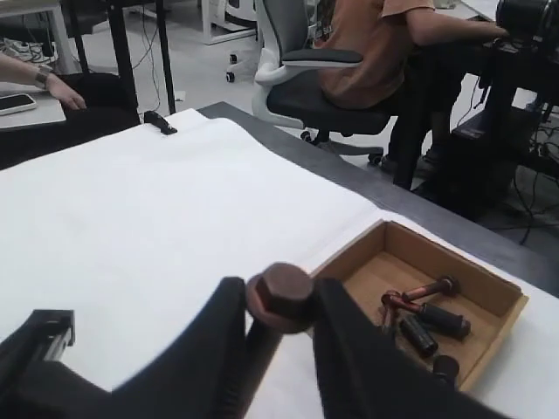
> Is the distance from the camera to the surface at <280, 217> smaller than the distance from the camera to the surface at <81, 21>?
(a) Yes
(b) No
a
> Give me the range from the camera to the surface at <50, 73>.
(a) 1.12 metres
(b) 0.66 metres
a
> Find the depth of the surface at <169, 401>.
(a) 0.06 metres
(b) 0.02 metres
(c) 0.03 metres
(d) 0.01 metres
a
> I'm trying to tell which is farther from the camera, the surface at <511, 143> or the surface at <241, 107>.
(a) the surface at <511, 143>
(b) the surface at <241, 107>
b
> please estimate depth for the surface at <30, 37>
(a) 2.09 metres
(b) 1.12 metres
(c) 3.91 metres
a
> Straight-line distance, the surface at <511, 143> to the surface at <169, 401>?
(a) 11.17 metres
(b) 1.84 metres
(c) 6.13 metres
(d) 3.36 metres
b
